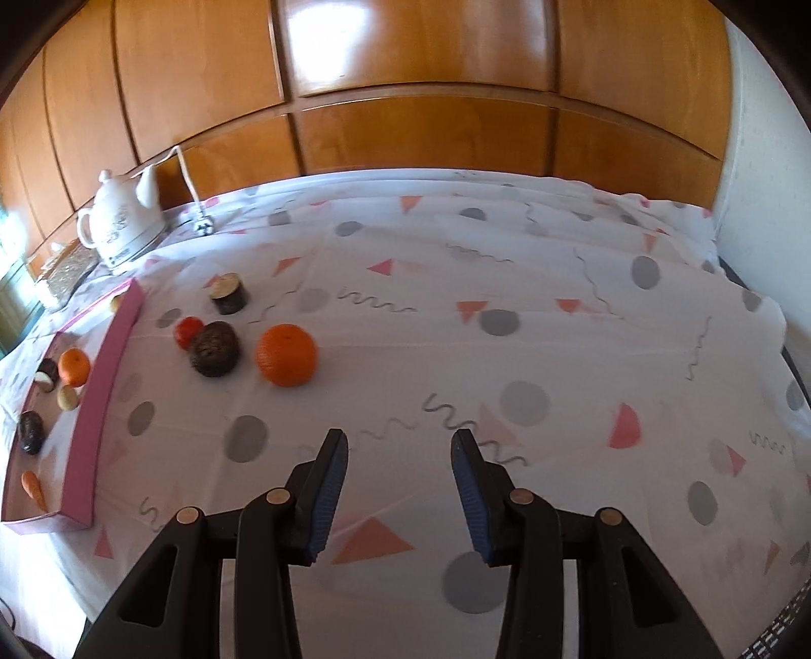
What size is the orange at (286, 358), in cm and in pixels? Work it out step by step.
True size: about 3.7 cm
Edges: (286, 324), (286, 386)
Size in the image = 386 - 324 = 62 px
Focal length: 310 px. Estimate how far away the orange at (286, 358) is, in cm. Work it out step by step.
Distance = focal length * true size / size in the image = 310 * 3.7 / 62 = 18.5 cm
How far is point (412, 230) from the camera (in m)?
0.31
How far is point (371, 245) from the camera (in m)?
0.30
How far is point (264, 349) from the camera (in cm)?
17.1
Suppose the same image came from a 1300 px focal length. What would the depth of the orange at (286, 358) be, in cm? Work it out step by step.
Distance = focal length * true size / size in the image = 1300 * 3.7 / 62 = 77.6 cm
